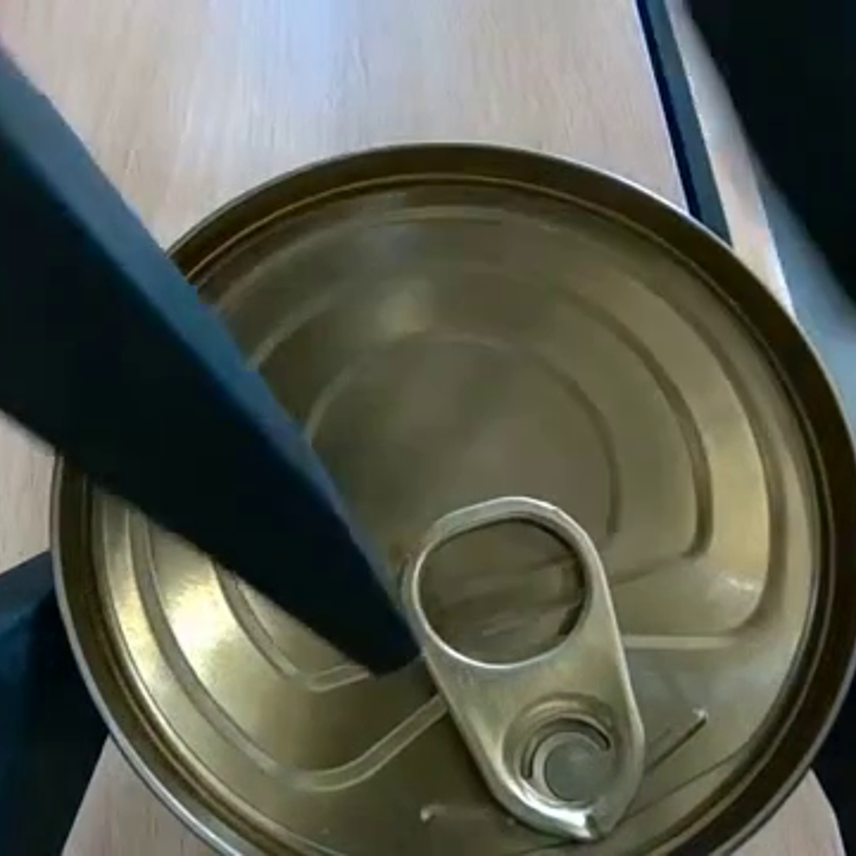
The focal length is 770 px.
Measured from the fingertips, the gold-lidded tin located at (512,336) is 3.8 cm away.
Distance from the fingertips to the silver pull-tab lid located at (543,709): 3.7 cm.
